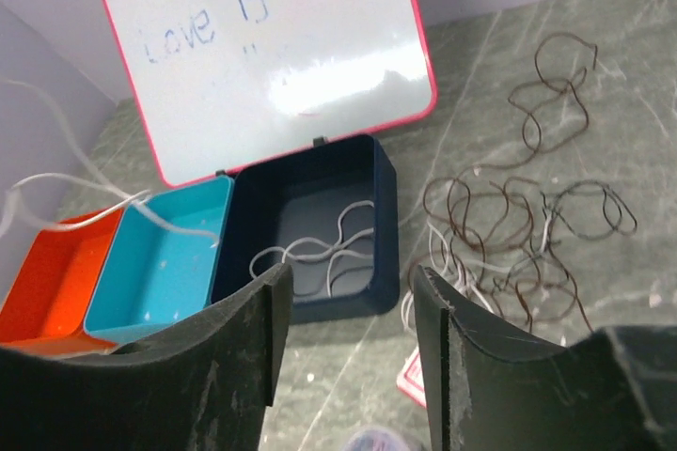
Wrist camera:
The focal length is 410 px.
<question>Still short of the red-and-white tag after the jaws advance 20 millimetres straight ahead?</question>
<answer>yep</answer>
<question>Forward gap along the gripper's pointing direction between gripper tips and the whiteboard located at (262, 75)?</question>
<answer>Close to 377 millimetres.</answer>
